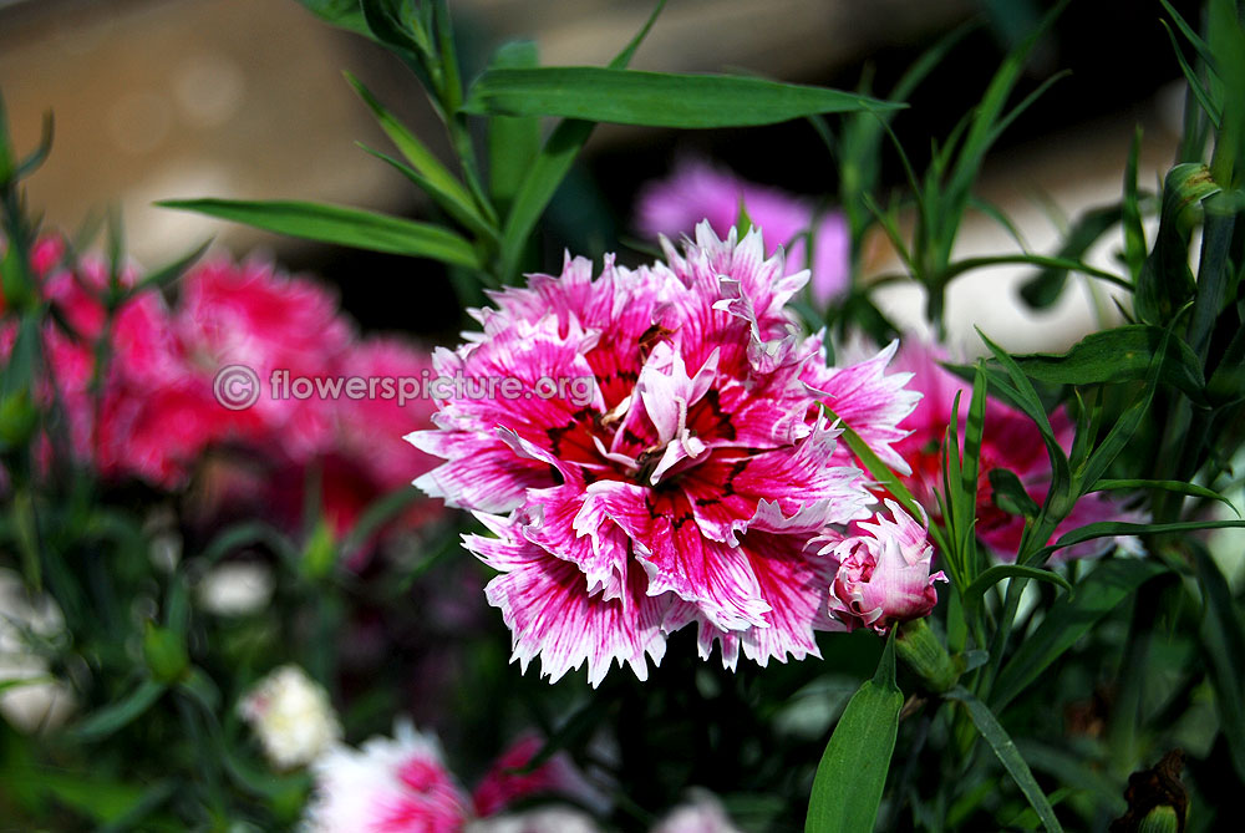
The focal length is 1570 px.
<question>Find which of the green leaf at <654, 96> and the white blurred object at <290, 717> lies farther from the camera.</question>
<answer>The white blurred object is deeper.</answer>
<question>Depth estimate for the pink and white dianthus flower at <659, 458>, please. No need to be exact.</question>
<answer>17 centimetres, roughly.</answer>
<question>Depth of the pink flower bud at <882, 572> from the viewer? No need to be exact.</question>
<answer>It's roughly 15 centimetres from the lens.</answer>
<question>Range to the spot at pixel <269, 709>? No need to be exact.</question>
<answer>Somewhere near 24 centimetres.</answer>
